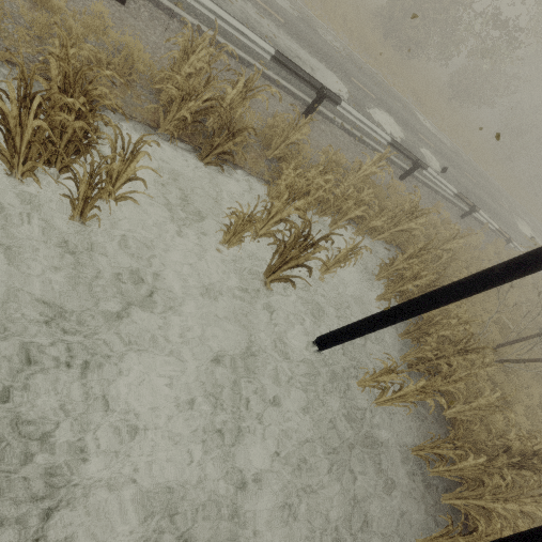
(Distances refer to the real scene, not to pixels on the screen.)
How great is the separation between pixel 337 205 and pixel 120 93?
15.8 feet

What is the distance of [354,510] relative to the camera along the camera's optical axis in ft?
17.3

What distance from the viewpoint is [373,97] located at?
14909 millimetres

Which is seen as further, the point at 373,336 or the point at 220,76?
the point at 220,76

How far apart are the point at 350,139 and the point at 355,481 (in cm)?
1016

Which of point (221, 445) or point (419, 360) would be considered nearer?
point (221, 445)

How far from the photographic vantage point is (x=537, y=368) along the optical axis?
12.8 m

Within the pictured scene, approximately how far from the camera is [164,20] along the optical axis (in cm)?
807

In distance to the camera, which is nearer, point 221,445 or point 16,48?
point 221,445

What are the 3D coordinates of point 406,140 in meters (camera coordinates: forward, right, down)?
(15.21, 6.06, -5.74)

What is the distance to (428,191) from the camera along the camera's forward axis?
1452 centimetres

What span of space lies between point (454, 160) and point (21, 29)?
20319 millimetres

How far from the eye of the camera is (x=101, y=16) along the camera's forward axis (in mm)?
6422

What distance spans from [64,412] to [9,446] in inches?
21.1

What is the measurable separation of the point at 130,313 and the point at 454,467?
256 inches

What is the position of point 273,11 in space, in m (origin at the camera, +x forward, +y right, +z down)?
(12.02, 0.11, -8.70)

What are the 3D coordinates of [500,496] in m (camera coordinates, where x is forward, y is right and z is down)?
(5.65, 4.08, 4.01)

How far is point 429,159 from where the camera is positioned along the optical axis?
16160mm

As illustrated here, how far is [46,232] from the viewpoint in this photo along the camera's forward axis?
188 inches

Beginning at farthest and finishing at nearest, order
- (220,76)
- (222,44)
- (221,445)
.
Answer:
(220,76)
(222,44)
(221,445)

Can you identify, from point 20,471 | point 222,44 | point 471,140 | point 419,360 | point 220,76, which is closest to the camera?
point 20,471

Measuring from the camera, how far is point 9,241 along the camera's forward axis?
4456 millimetres

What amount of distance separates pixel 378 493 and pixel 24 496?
5.19 meters
